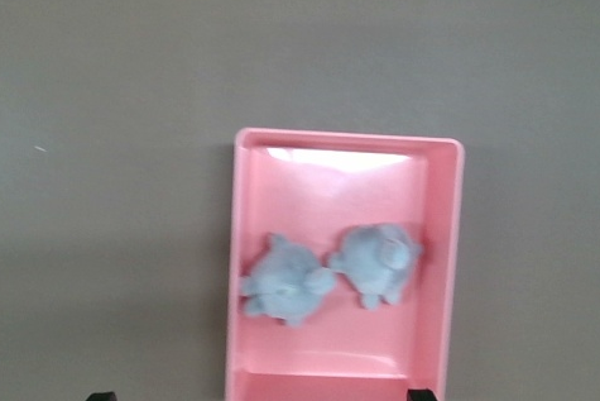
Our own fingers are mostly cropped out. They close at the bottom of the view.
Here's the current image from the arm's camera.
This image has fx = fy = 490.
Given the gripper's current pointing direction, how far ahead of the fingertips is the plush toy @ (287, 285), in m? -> 0.391 metres from the fingertips.
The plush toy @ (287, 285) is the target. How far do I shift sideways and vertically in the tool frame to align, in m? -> The gripper should go 0.006 metres to the right and 0.059 metres down.
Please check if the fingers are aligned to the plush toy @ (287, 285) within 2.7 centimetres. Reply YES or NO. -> NO
